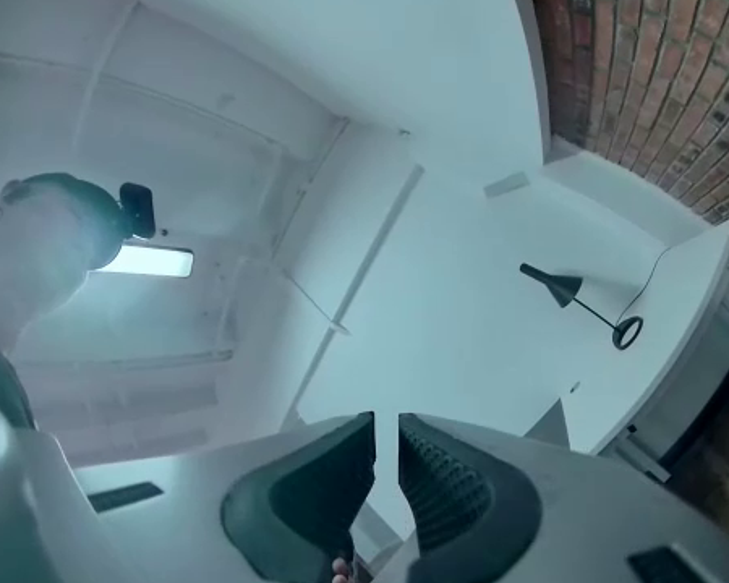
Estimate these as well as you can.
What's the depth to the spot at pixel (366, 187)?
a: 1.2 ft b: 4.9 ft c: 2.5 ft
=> b
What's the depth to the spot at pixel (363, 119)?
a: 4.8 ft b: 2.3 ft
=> a
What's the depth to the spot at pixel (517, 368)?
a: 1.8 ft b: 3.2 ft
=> b
